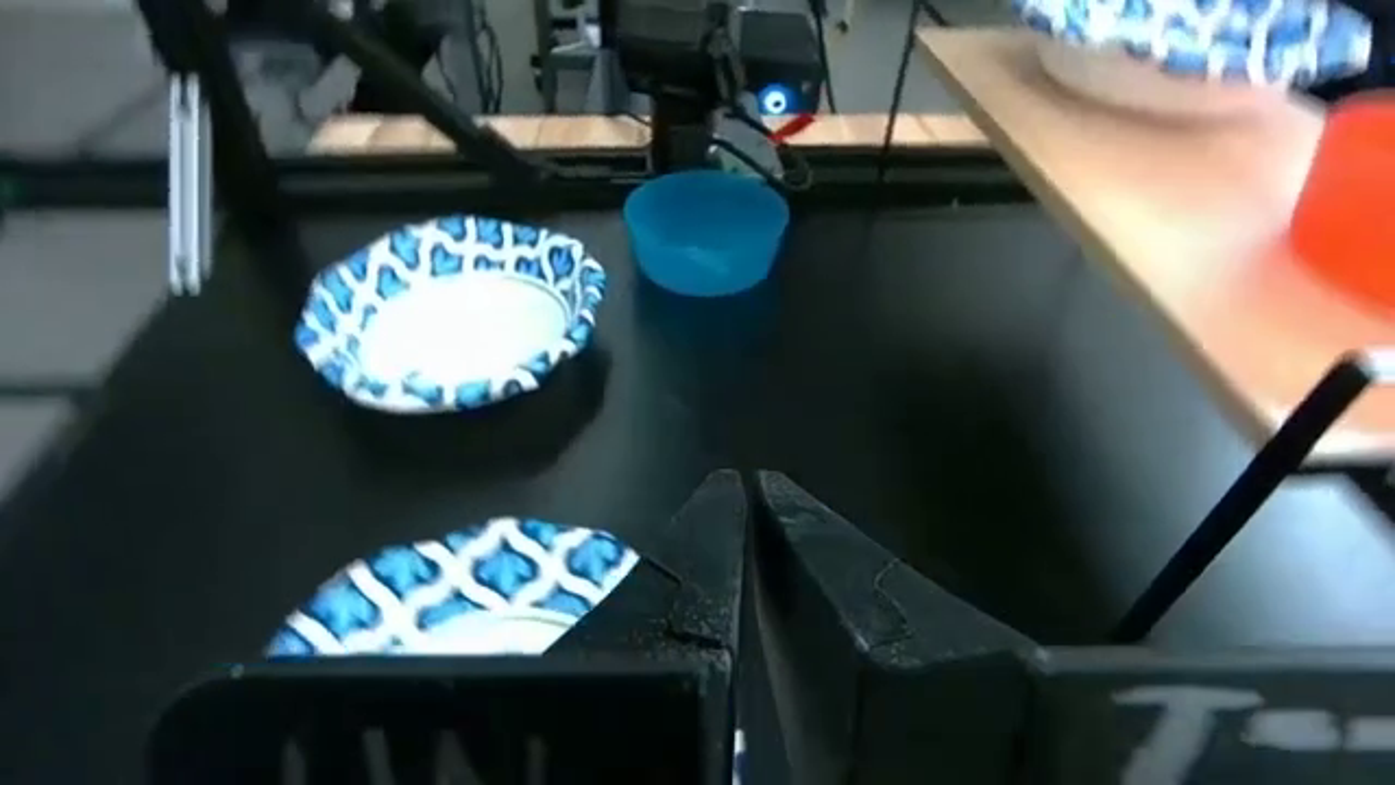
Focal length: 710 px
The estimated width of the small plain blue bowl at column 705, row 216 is 0.107 m.
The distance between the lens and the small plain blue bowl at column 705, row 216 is 0.538 m.
